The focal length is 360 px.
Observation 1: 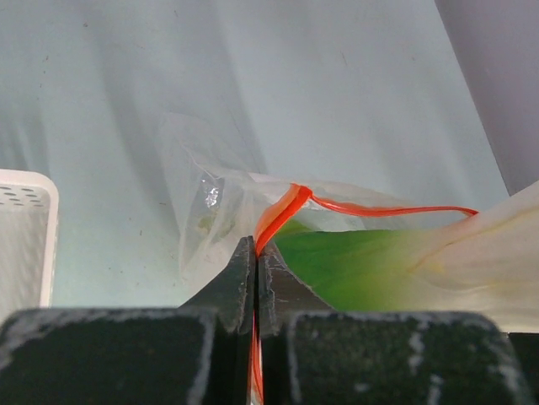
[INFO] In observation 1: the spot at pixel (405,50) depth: 59 cm
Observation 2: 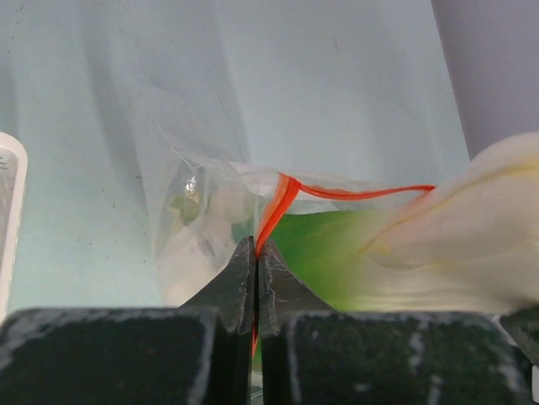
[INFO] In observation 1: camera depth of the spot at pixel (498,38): 63 cm
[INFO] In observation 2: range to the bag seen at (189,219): 37 cm
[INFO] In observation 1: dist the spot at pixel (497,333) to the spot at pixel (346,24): 59 cm
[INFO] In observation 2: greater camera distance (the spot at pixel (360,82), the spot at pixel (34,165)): The spot at pixel (360,82)
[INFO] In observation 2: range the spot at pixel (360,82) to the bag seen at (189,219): 33 cm
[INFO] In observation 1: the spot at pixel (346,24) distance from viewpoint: 54 cm
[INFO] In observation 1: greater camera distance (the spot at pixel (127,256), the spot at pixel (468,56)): The spot at pixel (468,56)
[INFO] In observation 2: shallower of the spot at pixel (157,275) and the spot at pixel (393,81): The spot at pixel (157,275)
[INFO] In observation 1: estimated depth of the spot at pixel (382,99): 54 cm
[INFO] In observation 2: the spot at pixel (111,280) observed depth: 34 cm
